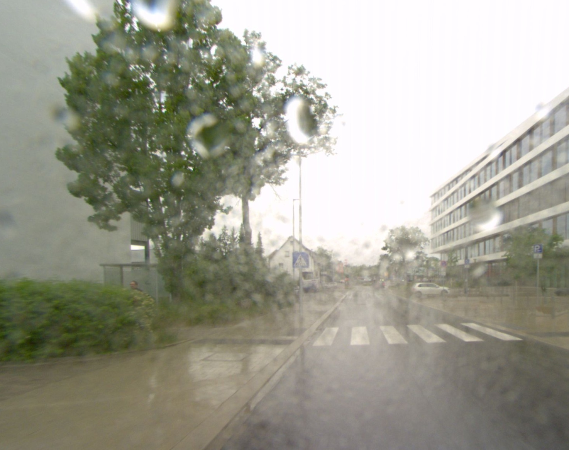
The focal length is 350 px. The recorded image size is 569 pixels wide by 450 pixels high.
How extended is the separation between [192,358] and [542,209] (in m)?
47.6

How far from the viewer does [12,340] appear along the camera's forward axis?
7242mm

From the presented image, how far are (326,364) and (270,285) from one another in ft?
48.9

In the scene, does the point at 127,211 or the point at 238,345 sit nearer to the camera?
the point at 238,345

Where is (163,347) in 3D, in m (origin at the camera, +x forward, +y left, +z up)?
(9.25, 2.97, -3.13)

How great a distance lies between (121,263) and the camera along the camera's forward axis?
22.4 m

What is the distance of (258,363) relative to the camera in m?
7.41

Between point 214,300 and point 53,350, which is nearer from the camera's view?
point 53,350

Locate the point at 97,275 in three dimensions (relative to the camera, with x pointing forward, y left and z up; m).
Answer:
(20.38, 9.36, -2.80)

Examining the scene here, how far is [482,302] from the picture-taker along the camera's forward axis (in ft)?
73.4

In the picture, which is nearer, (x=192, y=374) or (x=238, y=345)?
(x=192, y=374)

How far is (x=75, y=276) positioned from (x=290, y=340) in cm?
1318

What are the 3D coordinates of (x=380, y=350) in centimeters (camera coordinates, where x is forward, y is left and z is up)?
(811, -239, -310)

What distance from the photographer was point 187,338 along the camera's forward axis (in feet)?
37.4

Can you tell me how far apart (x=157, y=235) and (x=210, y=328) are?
449 cm

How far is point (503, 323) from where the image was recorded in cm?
1152

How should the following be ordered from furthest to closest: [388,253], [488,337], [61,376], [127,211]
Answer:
[388,253], [127,211], [488,337], [61,376]

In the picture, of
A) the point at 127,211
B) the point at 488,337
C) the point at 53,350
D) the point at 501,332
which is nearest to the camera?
the point at 53,350

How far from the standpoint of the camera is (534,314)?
14.0 meters

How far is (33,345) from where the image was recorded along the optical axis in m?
7.38

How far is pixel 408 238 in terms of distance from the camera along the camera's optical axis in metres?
73.7

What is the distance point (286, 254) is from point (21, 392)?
73930 millimetres

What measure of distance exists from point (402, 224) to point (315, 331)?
224 ft
